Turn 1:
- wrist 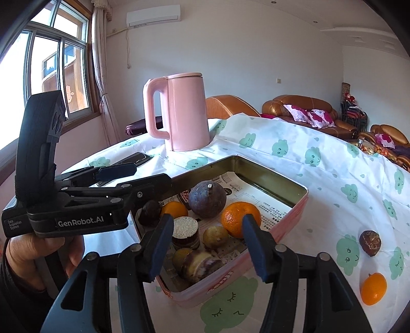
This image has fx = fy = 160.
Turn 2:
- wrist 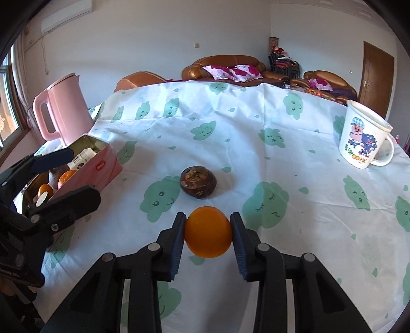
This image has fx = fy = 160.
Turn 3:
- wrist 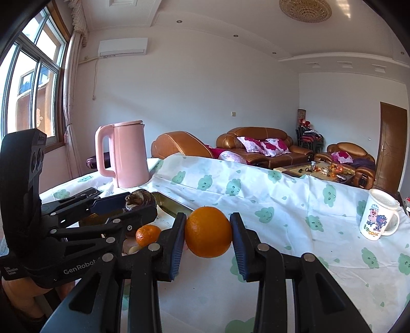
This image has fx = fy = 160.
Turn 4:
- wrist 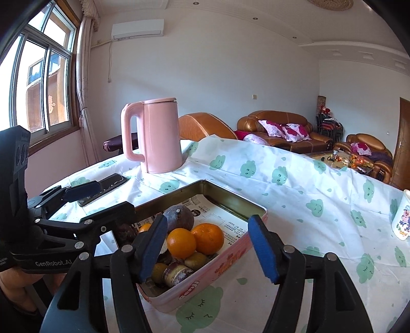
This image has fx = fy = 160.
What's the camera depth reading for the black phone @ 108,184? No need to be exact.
36 cm, roughly.
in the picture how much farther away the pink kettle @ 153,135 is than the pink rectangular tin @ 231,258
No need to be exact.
I'd say 24 cm.
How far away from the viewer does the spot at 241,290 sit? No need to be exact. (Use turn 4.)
The spot at 241,290 sits about 15 cm away.
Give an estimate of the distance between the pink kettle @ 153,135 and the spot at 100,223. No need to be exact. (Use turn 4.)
roughly 35 cm
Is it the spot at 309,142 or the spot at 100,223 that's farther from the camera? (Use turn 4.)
the spot at 309,142
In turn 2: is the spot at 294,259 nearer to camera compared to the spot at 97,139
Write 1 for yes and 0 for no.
1
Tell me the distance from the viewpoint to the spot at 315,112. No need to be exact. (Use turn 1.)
About 222 cm from the camera.
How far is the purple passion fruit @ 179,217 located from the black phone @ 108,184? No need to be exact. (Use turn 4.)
I'd say 28 cm.
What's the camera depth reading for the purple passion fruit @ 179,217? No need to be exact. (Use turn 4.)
Roughly 21 cm from the viewpoint.
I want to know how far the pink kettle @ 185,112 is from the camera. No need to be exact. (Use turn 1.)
38 cm or so.
